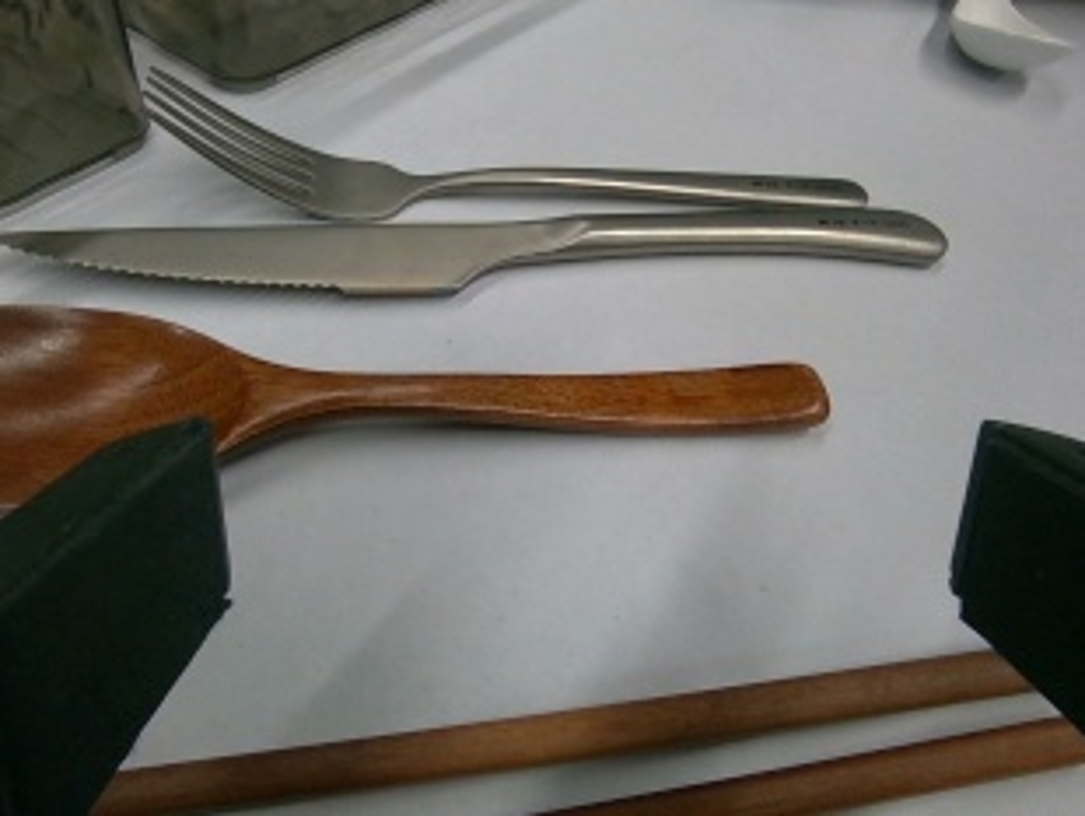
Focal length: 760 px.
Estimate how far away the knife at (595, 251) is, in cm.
18.7
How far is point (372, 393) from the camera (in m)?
0.14
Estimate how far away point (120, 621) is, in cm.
6.5
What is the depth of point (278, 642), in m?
0.12
